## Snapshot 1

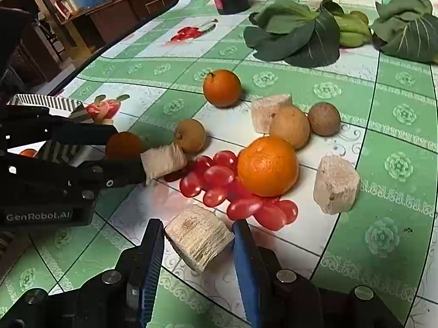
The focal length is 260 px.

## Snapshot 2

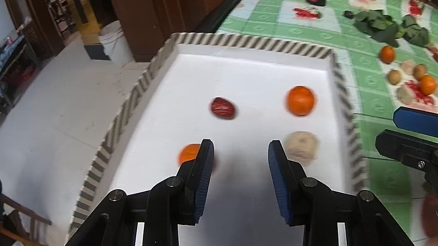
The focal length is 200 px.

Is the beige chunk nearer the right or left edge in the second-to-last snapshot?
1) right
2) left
1
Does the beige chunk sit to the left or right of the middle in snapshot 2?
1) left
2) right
2
